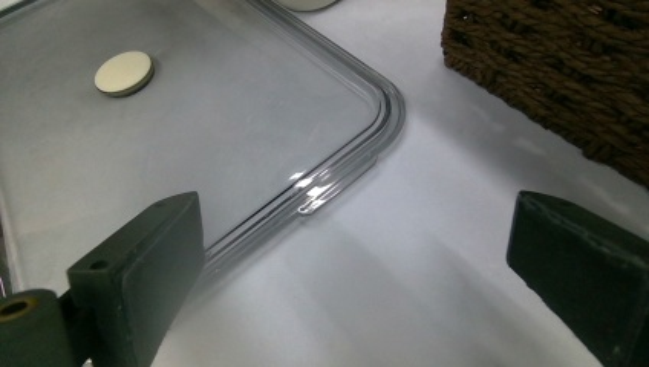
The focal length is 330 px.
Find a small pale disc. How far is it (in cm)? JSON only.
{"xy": [124, 72], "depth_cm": 20.0}
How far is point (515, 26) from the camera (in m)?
0.130
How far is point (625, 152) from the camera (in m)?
0.121
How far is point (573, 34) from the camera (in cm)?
11.5
